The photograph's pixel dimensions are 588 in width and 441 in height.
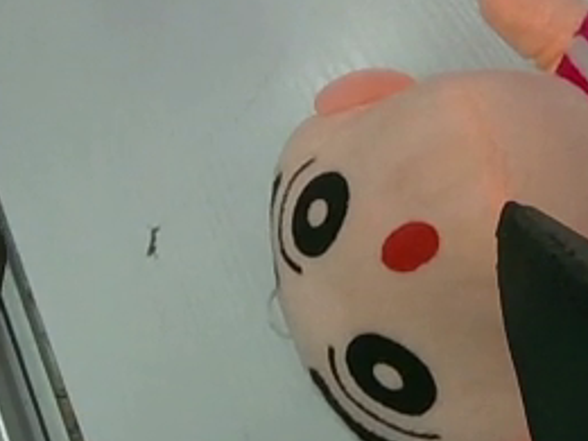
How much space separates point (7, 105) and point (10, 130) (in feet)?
0.041

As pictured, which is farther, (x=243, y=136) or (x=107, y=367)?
(x=107, y=367)

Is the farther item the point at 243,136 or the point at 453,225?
the point at 243,136

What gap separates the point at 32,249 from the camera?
40.2 cm

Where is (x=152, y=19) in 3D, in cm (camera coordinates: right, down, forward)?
(-6.0, -8.6, 37.3)

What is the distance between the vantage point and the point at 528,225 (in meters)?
0.134

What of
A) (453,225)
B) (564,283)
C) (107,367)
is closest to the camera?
(564,283)

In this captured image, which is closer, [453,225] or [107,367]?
[453,225]

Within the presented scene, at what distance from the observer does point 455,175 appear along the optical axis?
20.0cm

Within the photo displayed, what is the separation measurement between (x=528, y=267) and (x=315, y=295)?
9.4 centimetres

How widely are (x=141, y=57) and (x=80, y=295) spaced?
10.4cm

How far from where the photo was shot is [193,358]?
350mm

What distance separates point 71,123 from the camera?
0.394 m

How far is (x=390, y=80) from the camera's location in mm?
244

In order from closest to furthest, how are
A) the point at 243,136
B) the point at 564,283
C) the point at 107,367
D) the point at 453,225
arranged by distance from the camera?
1. the point at 564,283
2. the point at 453,225
3. the point at 243,136
4. the point at 107,367

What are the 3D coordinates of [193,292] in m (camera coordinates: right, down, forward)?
(-0.039, 0.027, 0.352)

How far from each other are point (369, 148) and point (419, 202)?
0.068ft

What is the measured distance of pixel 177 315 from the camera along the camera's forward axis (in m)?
0.355

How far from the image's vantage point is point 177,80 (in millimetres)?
364

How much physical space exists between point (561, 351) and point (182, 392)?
251 mm

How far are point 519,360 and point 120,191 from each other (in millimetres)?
260

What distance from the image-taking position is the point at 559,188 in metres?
0.196

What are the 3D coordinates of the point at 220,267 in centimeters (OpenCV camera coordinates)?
(-2.8, 1.7, 34.5)
